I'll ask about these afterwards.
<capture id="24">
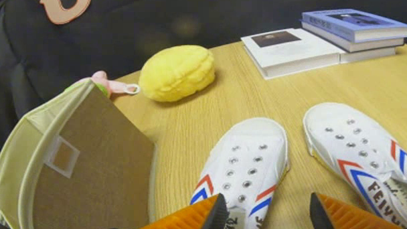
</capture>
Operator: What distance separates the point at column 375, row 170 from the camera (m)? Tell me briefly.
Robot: 0.143 metres or so.
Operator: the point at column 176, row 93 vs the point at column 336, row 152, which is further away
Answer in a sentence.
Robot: The point at column 176, row 93 is deeper.
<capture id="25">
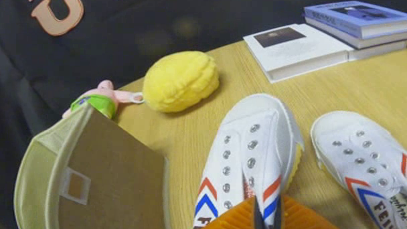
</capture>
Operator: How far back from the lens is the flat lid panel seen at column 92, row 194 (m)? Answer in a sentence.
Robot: It's about 0.180 metres away.
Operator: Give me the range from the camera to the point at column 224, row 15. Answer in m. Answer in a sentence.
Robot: That's 0.641 metres.
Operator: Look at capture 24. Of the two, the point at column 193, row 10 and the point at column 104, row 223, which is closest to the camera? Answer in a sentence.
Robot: The point at column 104, row 223 is closer to the camera.
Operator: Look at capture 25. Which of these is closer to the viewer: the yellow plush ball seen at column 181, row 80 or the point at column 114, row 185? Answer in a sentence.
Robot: It looks like the point at column 114, row 185 is nearer.
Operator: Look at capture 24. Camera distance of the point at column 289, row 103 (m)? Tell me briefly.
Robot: 0.320 metres from the camera.
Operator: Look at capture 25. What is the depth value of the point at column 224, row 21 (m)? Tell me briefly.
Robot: Approximately 0.655 metres.
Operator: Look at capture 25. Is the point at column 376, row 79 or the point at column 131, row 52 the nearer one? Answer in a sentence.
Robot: The point at column 376, row 79 is closer to the camera.
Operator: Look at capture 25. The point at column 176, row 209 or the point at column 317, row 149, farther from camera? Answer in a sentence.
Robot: The point at column 176, row 209 is the farther one.
